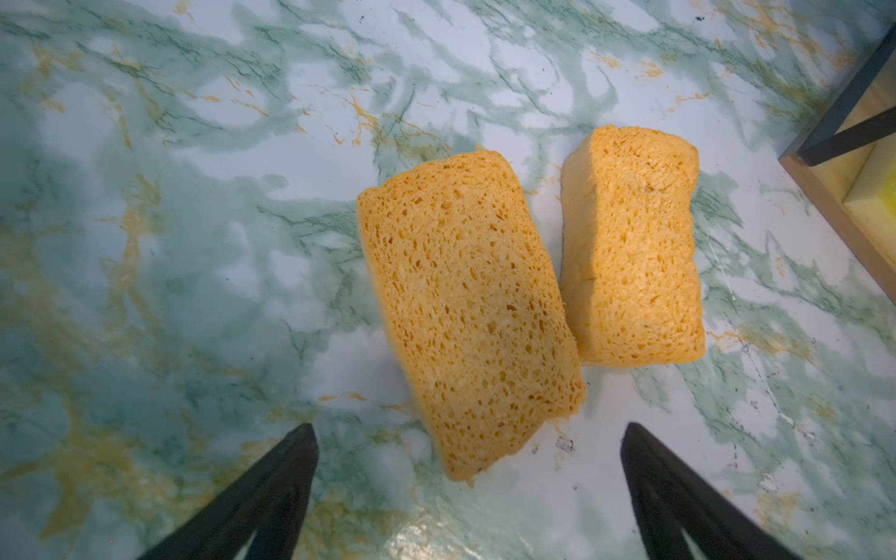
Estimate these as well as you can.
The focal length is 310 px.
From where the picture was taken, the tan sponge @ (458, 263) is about 12.5 cm away.
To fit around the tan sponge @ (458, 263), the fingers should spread 7.0 cm.
